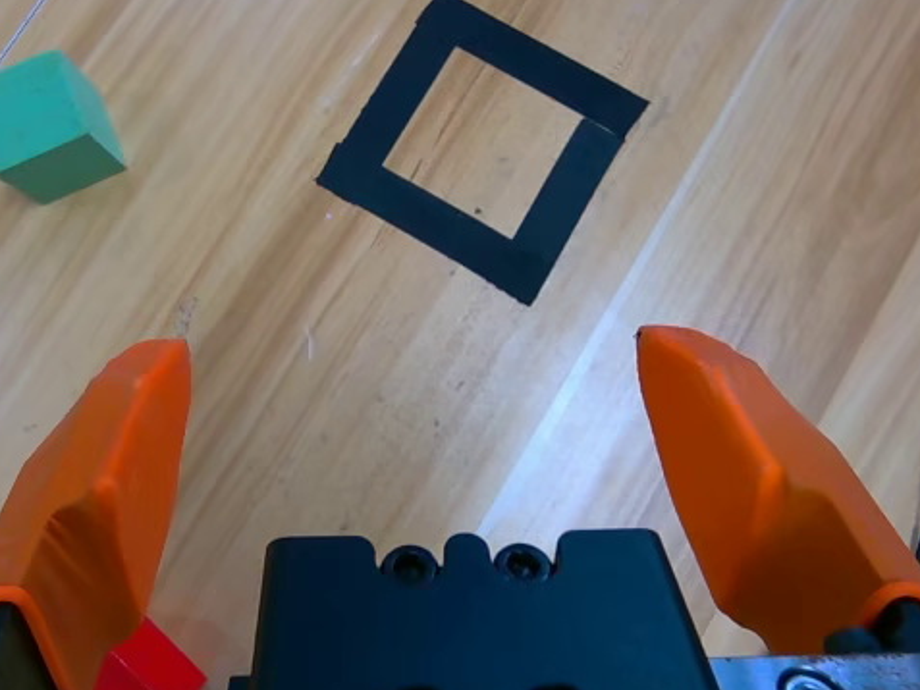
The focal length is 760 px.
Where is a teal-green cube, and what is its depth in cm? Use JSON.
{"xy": [43, 120], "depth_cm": 28.7}
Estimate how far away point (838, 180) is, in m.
0.306
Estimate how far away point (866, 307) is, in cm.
29.8
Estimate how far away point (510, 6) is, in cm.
32.7
